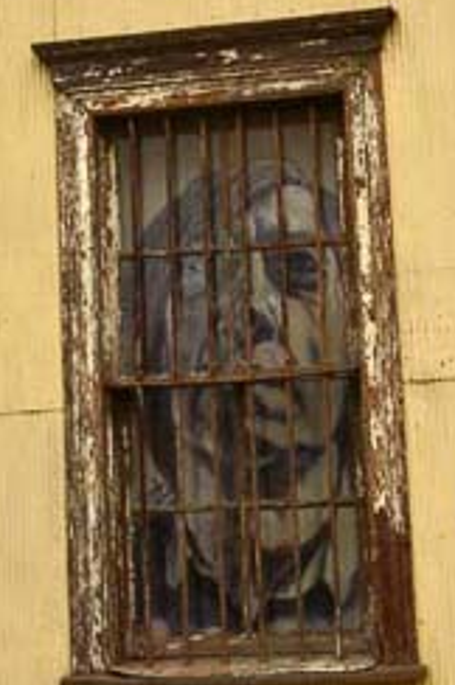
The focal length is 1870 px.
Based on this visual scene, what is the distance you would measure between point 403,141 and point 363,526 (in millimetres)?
1544

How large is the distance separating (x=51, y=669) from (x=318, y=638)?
1074 mm

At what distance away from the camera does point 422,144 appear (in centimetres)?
743

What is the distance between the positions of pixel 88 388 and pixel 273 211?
105 centimetres

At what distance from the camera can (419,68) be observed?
746cm

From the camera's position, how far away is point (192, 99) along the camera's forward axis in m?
7.69

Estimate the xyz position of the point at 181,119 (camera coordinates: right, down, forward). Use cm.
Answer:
(-19, -94, 781)

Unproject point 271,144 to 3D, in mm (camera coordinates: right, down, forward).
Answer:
(181, -823, 7738)

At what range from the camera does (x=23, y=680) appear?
7578 mm

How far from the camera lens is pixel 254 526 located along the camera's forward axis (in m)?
7.59

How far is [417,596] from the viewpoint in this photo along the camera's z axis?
7.26 m

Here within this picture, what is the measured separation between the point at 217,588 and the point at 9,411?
112 cm

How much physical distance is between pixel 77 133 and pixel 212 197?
2.06ft

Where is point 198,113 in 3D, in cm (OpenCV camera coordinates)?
(-12, -96, 777)

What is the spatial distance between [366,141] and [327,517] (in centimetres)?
152

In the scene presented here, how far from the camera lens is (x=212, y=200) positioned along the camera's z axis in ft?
25.4

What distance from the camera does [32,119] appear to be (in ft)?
25.7

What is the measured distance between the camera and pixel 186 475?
7669mm
